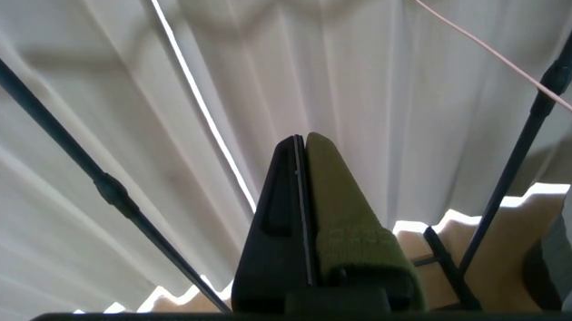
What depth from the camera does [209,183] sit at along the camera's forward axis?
77.0 centimetres

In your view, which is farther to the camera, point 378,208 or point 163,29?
point 378,208

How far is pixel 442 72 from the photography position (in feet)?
2.235

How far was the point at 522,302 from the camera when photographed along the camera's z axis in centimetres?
92.5

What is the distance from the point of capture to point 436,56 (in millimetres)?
651

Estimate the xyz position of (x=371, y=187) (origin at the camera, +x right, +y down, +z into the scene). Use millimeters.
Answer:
(250, 78, 870)

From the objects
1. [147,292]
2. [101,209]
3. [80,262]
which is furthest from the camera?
[147,292]

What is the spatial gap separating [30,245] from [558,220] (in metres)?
1.415

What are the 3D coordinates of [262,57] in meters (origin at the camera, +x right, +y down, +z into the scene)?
(-0.043, -0.193, 0.553)

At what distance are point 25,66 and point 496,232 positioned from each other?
138.5 centimetres

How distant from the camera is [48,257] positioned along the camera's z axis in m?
0.828

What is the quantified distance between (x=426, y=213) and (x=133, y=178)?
38.02 inches

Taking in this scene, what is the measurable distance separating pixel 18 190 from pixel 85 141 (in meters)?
0.283

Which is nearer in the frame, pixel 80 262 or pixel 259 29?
pixel 259 29

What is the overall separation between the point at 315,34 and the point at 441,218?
35.24 inches

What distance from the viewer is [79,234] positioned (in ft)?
2.714

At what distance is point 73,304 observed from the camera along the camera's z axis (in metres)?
1.065

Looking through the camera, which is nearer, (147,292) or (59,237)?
(59,237)

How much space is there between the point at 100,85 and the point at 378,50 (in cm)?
51.0

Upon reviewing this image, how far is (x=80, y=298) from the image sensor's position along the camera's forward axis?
40.92 inches

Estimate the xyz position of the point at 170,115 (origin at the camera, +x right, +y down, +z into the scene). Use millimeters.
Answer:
(-233, -91, 594)

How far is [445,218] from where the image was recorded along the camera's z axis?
112.7 cm

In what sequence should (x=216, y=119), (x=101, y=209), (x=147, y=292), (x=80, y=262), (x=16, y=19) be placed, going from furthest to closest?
(x=147, y=292), (x=80, y=262), (x=101, y=209), (x=216, y=119), (x=16, y=19)
